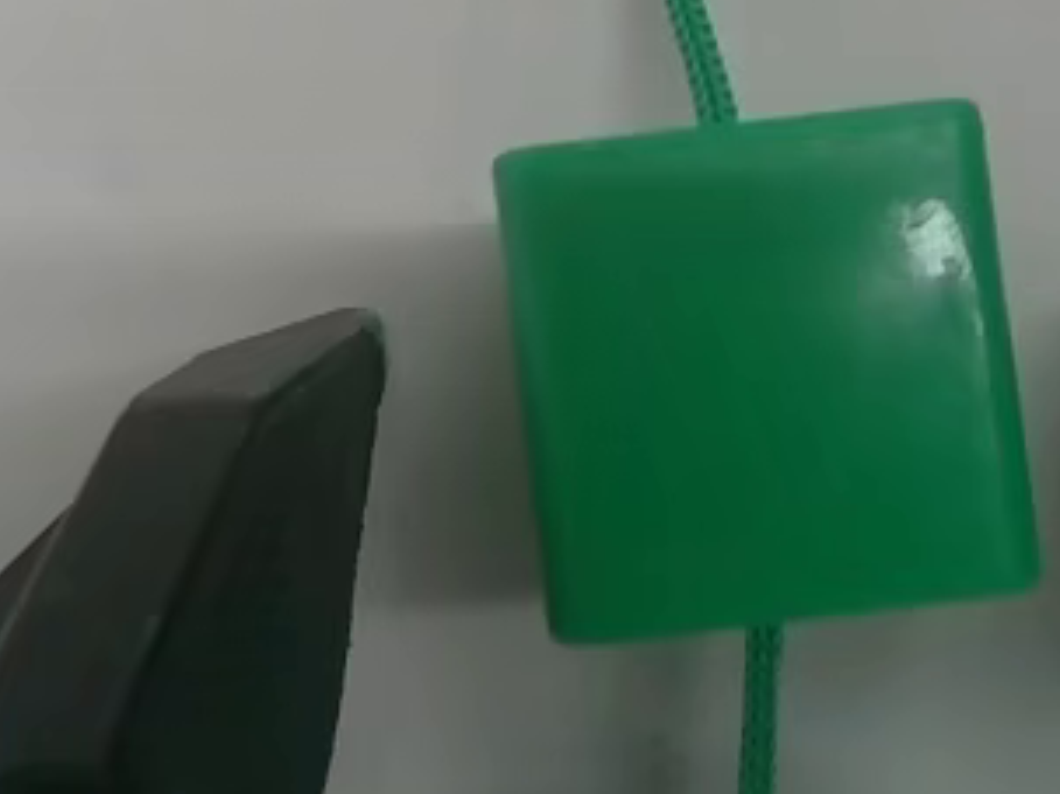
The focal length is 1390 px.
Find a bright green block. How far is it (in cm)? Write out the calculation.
Location: (753, 309)
Edge pixels: (736, 126), (797, 616)
Apparent span = √((797 − 736)² + (616 − 126)²) = 494 px
True span ≈ 2.9 cm
Depth = focal length × true span ÷ apparent span = 1390 × 2.9 ÷ 494 = 8.2 cm
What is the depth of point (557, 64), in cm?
10.4
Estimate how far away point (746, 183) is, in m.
0.082
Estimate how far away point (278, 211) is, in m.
0.103
